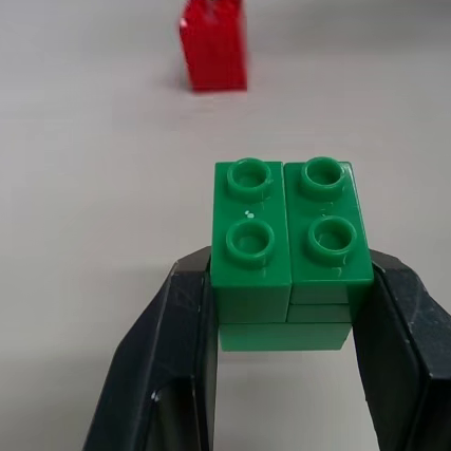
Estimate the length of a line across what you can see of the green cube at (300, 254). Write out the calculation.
Physical size ≈ 3.2 cm
Endpoints: (212, 254), (370, 254)
Size in the image = 370 − 212 = 158 px
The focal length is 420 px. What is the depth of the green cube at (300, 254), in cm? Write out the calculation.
Distance from the camera = focal length × physical size ÷ size in the image = 420 × 3.2 ÷ 158 = 8.5 cm
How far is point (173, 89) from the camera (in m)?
0.230
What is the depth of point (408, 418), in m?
0.066
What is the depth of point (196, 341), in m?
0.066
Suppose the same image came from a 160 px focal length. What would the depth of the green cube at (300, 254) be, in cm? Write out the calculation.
Distance from the camera = focal length × physical size ÷ size in the image = 160 × 3.2 ÷ 158 = 3.2 cm
